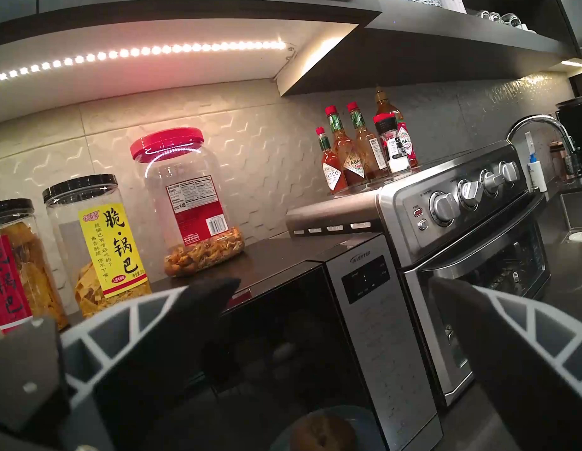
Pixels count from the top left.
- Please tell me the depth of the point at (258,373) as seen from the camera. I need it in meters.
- 0.261 meters.
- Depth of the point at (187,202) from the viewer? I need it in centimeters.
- 47.7 centimeters.
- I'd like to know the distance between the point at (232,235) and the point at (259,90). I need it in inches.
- 15.1 inches.
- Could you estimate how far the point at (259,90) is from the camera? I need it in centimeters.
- 70.8 centimeters.
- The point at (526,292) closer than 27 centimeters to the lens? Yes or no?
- No.
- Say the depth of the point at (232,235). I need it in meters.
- 0.524 meters.
